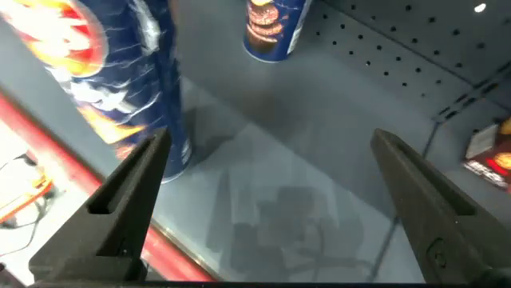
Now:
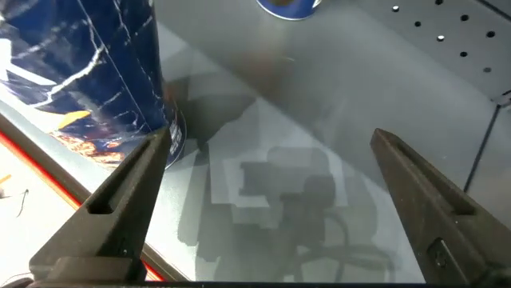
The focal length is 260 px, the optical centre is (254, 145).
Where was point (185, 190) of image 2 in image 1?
[196, 192]
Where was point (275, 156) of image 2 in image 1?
[263, 166]
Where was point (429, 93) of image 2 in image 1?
[384, 114]
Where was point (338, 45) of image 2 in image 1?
[309, 80]
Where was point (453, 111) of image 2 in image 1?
[404, 128]
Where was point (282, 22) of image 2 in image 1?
[264, 64]
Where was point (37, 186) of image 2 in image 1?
[85, 193]
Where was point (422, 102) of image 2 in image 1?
[378, 122]
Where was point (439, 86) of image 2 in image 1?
[391, 109]
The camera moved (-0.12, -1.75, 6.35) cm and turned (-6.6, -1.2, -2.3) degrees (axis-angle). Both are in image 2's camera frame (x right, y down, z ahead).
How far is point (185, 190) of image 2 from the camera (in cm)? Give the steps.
In image 1: (196, 192)
Lens distortion: small
With the camera's turn undone = (196, 192) rotated by (6.6, 1.2, 2.3) degrees = (201, 159)
Parallax in y = 159 - 190 = -31 px
Pixels from centre = 159 - 145 = 14 px
Depth = (focal length * move down - pixels from centre * move ahead) / parallax = (260 * (-1.75) - 14 * 6.35) / (-31) = (-455 - 88.9) / (-31) = -543.9 / (-31) = 17.5 cm
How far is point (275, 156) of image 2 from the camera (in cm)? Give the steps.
In image 1: (263, 166)
Lens distortion: small
With the camera's turn undone = (263, 166) rotated by (6.6, 1.2, 2.3) degrees = (268, 136)
Parallax in y = 136 - 156 = -20 px
Pixels from centre = 136 - 145 = -9 px
Depth = (focal length * move down - pixels from centre * move ahead) / parallax = (260 * (-1.75) - (-9) * 6.35) / (-20) = (-455 - (-57.15)) / (-20) = -397.85 / (-20) = 19.9 cm
